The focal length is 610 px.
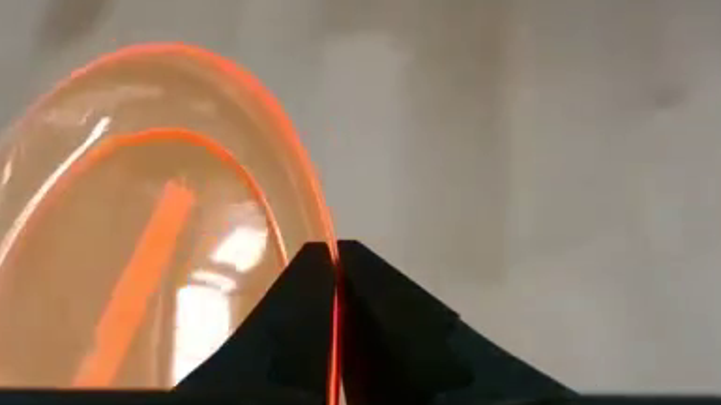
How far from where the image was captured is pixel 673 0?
0.970ft

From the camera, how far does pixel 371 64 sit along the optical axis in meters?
0.30

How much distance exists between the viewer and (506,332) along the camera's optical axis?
24.8cm

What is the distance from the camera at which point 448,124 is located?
0.29 metres

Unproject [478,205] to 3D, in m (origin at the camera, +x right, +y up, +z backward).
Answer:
(0.049, -0.001, -0.269)

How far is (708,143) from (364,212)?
0.14 metres

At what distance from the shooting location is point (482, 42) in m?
0.30

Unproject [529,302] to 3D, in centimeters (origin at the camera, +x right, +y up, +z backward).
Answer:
(6.4, -3.8, -25.1)

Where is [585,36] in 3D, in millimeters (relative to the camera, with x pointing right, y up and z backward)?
(103, 78, -294)

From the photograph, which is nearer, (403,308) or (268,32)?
(403,308)

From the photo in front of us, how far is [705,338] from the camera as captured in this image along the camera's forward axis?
0.24 metres

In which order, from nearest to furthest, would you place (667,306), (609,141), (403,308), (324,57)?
1. (403,308)
2. (667,306)
3. (609,141)
4. (324,57)

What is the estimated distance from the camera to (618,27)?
0.29m

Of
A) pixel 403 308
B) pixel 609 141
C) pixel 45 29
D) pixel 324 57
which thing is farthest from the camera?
pixel 45 29

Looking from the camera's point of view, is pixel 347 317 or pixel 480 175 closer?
pixel 347 317

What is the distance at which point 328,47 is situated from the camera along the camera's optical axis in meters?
0.31

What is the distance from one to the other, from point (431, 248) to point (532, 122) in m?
0.07

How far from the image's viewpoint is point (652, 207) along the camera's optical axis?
0.26 m

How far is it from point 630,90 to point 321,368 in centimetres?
25.7

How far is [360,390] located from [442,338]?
20mm

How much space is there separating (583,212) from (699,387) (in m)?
0.07

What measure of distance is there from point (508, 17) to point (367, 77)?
74 mm
